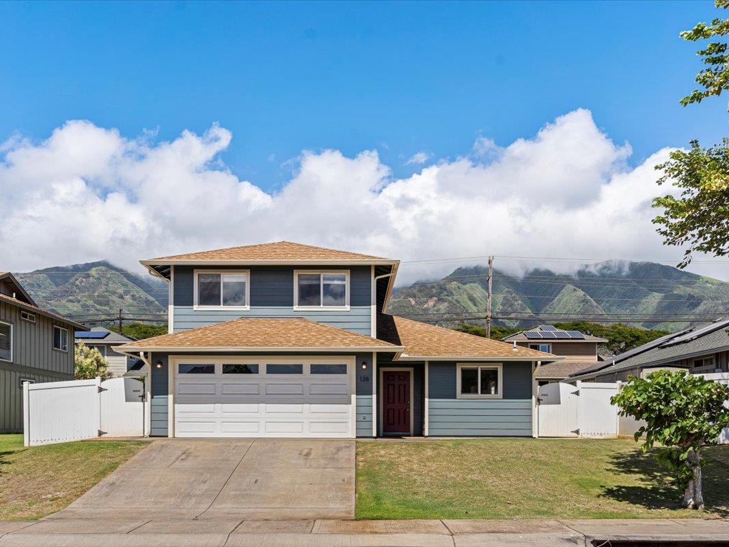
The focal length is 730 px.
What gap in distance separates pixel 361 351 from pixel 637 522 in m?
9.48

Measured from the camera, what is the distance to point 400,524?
1223cm

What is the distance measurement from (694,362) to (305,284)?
60.1 feet

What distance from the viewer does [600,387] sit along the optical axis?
2234 cm

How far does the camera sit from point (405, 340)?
24.0 m

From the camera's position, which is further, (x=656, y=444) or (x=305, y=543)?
(x=656, y=444)

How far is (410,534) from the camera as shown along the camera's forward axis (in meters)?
11.5

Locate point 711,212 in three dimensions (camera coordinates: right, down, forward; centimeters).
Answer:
(708, -123, 1511)

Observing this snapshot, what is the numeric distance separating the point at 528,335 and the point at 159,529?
52.6 meters

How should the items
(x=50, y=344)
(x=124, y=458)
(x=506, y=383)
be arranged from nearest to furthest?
(x=124, y=458), (x=506, y=383), (x=50, y=344)

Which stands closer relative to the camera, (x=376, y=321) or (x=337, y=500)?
(x=337, y=500)

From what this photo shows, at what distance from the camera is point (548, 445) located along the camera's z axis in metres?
19.8

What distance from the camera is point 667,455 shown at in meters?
13.5

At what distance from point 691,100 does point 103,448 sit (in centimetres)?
1575

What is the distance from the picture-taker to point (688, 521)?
12.7m

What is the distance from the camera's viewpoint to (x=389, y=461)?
57.2 feet

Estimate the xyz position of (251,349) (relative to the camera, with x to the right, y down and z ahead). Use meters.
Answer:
(-3.11, 2.09, 20.19)

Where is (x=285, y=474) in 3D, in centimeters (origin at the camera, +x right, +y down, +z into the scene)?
(-174, 442, 1609)

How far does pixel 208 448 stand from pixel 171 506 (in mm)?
4874

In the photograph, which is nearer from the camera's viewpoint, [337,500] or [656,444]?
[337,500]

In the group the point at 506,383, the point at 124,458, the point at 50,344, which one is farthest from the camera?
the point at 50,344

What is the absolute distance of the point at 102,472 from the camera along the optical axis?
630 inches

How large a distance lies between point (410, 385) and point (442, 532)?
37.9ft
